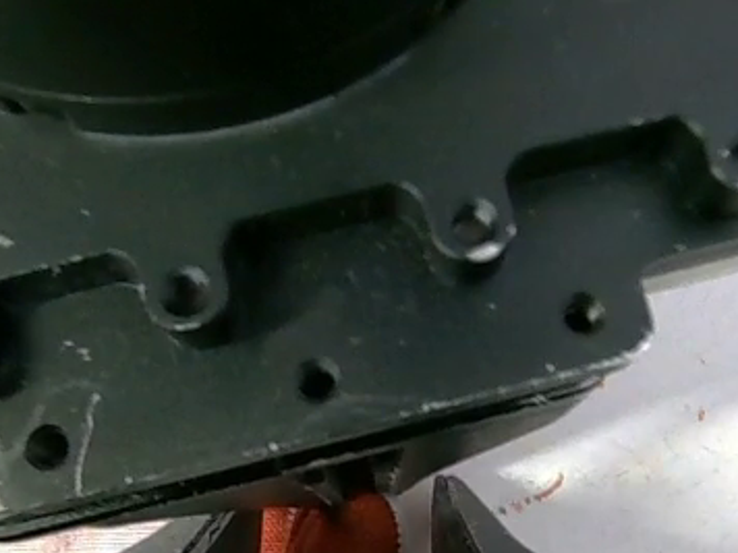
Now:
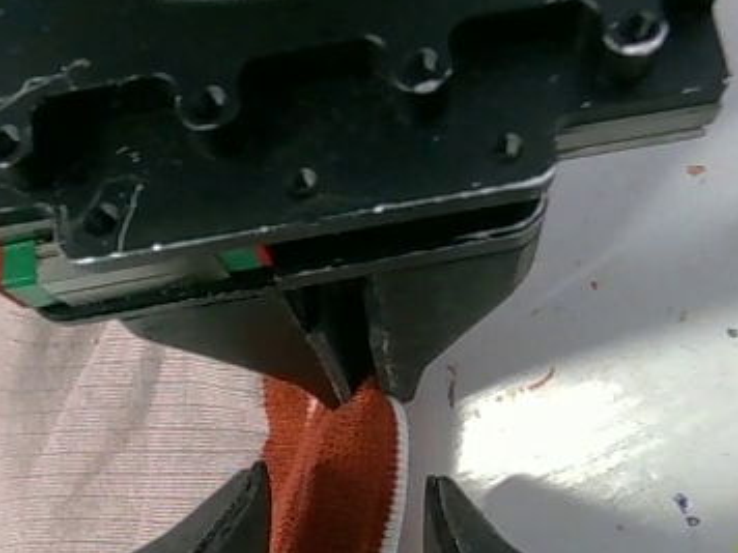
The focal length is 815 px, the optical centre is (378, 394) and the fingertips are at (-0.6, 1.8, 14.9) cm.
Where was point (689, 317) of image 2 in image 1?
[707, 417]
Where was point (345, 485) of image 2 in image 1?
out of view
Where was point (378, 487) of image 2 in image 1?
out of view
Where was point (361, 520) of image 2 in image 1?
out of view
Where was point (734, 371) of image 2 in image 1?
out of view
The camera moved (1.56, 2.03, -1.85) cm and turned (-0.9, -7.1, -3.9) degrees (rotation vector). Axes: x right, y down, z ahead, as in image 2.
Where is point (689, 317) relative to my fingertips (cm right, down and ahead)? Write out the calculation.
In image 1: (707, 417)
Lens distortion: small
With the camera's turn undone = (707, 417) rotated by (0.9, 7.1, 3.9) degrees = (829, 432)
Shift in x = 829 - 689 = 140 px
Pixels from centre = 829 - 378 = 451 px
Depth = (focal length * move right - pixels from centre * move ahead) / shift = (815 * 1.56 - 451 * (-1.85)) / 140 = (1271.4 - (-834.35)) / 140 = 2105.75 / 140 = 15.0 cm
Right of the camera = (x - centre x) * depth / focal length = (689 - 378) * 15.0 / 815 = 5.7 cm
Down from the camera = (y - centre y) * depth / focal length = (317 - 394) * 15.0 / 815 = -1.4 cm
From the fingertips = (right, down, depth) - fingertips = (5.7, -1.4, 15.0) - (-0.6, 1.8, 14.9) = (6.3, -3.2, 0.1) cm
Between the fingers? no
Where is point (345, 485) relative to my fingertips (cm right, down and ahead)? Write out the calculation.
In image 1: out of view, so can't triangulate
Estimated depth ≈ 15.9 cm
Right of the camera = (x - centre x) * depth / focal length = (345 - 378) * 15.9 / 815 = -0.6 cm
Down from the camera = (y - centre y) * depth / focal length = (485 - 394) * 15.9 / 815 = 1.8 cm
From the fingertips = (right, down, depth) - fingertips = (-0.6, 1.8, 15.9) - (-0.6, 1.8, 14.9) = (0.0, 0.0, 1.0) cm
Between the fingers? maybe
